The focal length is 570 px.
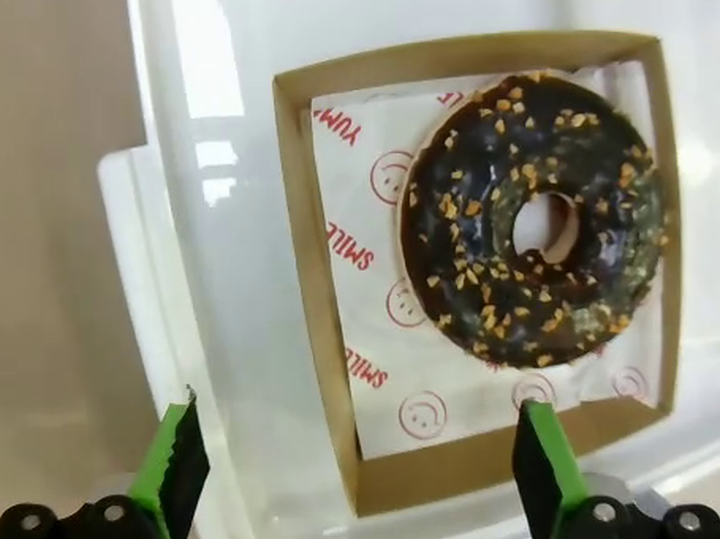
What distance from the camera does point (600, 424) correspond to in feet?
0.684

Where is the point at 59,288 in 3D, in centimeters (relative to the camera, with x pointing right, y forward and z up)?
(-10.8, 18.7, -0.7)

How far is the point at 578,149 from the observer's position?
0.163m

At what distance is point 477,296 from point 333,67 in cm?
7.9

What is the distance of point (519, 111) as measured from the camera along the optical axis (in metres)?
0.161

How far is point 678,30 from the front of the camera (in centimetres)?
19.7

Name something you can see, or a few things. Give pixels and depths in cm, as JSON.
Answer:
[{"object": "nut-sprinkled donut", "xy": [473, 237], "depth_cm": 16.4}, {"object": "paper liner", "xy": [371, 263], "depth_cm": 19.2}]

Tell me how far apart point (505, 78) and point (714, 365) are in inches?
7.06

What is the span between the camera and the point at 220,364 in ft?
0.616

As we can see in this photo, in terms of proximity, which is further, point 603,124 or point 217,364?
point 217,364

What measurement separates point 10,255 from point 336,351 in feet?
0.407

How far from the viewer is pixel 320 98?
0.562 feet

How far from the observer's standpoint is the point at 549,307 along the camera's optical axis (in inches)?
6.65

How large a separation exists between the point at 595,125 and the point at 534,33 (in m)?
0.034

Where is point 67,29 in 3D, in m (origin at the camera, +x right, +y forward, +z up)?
(-0.100, 0.166, 0.082)

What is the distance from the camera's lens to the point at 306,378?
0.200 meters

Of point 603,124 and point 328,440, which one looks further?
point 328,440

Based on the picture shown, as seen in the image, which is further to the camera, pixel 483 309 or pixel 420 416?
pixel 420 416
